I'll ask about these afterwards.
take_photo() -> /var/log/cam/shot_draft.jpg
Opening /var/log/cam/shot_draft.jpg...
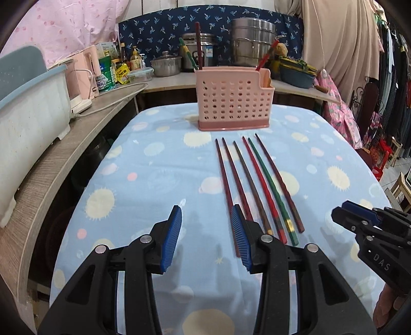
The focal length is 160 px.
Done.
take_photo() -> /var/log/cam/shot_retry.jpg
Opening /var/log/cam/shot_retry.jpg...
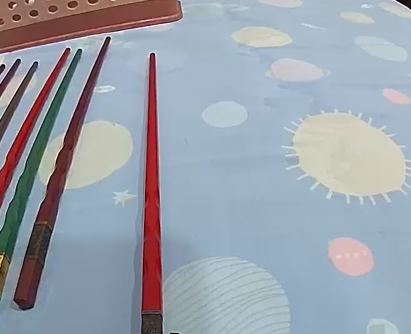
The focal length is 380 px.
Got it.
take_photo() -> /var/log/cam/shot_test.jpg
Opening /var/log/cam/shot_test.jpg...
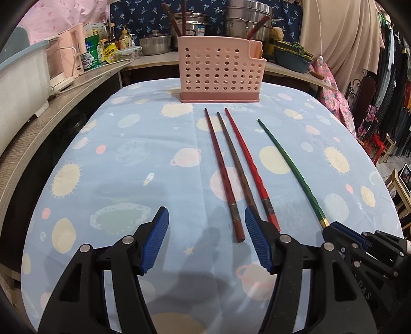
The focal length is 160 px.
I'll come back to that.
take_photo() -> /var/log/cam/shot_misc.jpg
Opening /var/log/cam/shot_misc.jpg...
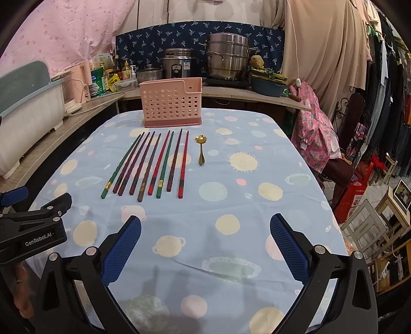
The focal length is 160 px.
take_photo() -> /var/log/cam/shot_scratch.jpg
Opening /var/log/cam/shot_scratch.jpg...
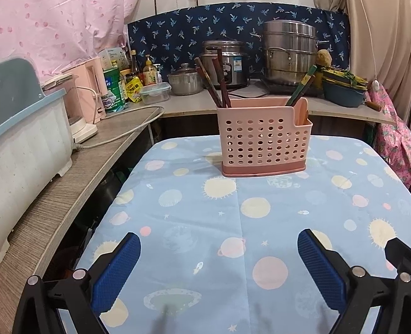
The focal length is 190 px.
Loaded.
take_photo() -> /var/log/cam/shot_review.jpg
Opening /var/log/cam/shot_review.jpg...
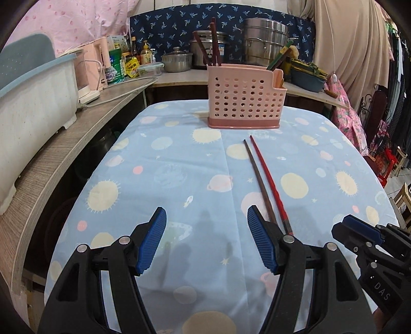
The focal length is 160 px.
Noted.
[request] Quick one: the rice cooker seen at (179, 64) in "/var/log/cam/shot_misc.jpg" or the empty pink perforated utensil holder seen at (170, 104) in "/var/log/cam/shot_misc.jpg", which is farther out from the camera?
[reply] The rice cooker
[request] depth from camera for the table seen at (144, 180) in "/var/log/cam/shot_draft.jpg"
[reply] Approx. 25.6 cm
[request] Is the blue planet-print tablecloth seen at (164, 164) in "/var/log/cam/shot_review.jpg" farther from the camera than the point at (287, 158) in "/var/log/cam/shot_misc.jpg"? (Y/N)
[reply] N
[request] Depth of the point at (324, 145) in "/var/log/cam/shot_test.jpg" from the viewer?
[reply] Approx. 23.6 cm
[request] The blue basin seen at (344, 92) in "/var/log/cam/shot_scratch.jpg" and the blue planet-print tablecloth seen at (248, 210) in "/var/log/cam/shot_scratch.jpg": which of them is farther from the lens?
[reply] The blue basin
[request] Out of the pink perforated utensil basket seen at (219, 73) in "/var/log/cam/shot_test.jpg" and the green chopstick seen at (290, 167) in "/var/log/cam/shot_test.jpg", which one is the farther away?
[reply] The pink perforated utensil basket
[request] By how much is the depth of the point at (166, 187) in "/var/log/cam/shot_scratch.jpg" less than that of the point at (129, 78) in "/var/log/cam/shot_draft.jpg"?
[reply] 28.3 cm
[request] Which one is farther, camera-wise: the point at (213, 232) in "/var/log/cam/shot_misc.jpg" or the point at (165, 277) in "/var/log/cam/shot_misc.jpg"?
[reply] The point at (213, 232) in "/var/log/cam/shot_misc.jpg"
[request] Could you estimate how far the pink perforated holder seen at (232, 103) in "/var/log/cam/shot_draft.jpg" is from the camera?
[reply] Approx. 32.8 cm
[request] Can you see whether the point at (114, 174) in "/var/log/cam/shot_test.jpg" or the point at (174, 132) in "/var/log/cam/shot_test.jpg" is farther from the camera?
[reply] The point at (174, 132) in "/var/log/cam/shot_test.jpg"
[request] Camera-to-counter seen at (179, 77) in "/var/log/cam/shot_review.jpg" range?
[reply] Approx. 67.2 cm
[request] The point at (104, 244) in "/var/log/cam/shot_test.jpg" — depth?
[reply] Approx. 12.2 cm
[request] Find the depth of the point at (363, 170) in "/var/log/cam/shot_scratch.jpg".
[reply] Approx. 35.1 cm
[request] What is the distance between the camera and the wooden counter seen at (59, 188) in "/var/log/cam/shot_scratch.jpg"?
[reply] Approx. 31.4 cm
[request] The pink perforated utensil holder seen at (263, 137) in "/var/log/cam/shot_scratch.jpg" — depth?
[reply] Approx. 34.4 cm
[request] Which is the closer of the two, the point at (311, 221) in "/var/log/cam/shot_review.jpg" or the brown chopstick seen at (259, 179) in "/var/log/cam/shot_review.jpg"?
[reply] The point at (311, 221) in "/var/log/cam/shot_review.jpg"
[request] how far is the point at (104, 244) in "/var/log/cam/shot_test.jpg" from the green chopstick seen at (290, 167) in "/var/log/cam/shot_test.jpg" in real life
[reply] Approx. 24.6 cm
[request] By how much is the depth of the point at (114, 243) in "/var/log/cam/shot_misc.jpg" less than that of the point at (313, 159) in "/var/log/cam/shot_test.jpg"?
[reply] 13.9 cm
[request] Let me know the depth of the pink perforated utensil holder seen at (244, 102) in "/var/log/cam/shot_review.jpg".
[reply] Approx. 31.9 cm
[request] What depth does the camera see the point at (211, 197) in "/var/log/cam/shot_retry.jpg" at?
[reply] Approx. 16.8 cm
